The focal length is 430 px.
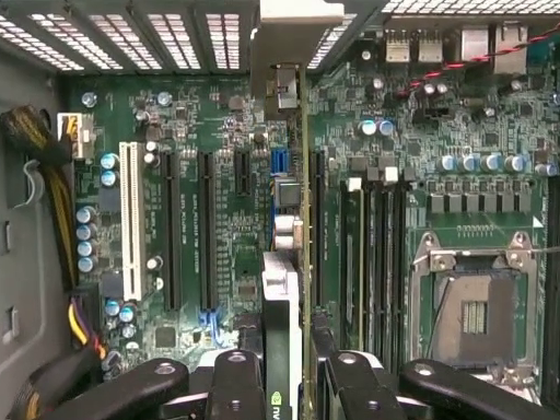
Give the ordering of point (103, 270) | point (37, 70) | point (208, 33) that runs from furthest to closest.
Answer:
point (103, 270)
point (37, 70)
point (208, 33)

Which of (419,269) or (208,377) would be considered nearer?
(208,377)

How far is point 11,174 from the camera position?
0.602ft

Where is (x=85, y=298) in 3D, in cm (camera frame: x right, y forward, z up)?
(-10.2, 22.2, -4.6)

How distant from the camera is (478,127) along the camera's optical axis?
25.3cm

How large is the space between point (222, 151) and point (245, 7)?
109mm

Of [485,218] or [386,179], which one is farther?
[485,218]

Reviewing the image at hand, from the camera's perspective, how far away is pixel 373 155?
24.9 cm

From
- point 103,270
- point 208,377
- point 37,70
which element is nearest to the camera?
point 208,377

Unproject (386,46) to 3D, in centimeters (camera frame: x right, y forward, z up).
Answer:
(5.7, 22.9, 8.7)

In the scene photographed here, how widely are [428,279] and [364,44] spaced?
0.139 meters

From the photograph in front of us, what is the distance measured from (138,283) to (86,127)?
8.8 cm

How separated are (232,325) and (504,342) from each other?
16.3 centimetres

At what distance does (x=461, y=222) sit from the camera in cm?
25.6

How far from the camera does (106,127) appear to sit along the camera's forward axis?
0.766 ft

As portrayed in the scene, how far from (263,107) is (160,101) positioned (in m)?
0.057

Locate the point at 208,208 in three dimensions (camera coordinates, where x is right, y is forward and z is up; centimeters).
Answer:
(-4.0, 24.1, 0.1)

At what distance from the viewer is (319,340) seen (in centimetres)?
13.0

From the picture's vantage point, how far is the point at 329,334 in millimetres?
136

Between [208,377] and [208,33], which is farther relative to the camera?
[208,33]

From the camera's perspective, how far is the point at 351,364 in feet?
0.355

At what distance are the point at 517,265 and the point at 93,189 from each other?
24.7 centimetres

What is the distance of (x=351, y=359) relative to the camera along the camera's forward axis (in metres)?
0.113
